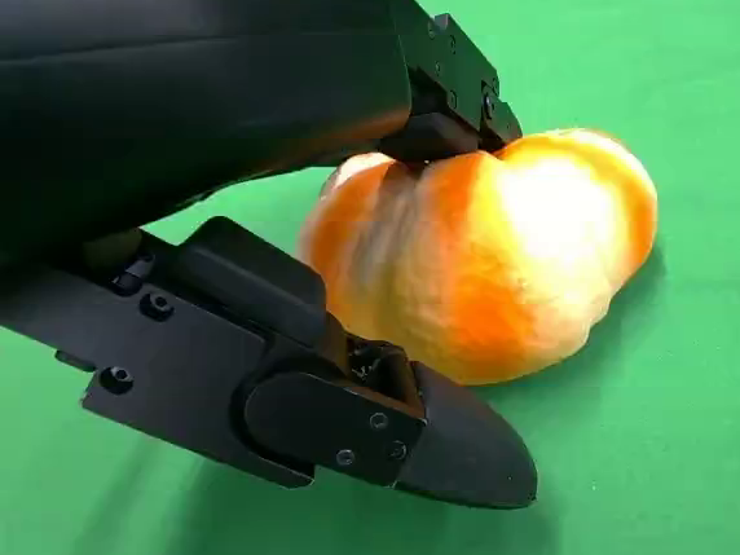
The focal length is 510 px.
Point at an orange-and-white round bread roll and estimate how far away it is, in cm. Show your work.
Location: (484, 261)
Edges: (468, 154), (498, 382)
Span in the image = sqrt((498 - 468)^2 + (382 - 154)^2) = 230 px
True span ≈ 5.7 cm
Depth = focal length * true span / span in the image = 510 * 5.7 / 230 = 12.6 cm
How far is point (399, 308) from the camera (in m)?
0.125
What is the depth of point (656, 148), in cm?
20.3
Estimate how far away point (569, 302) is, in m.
0.120
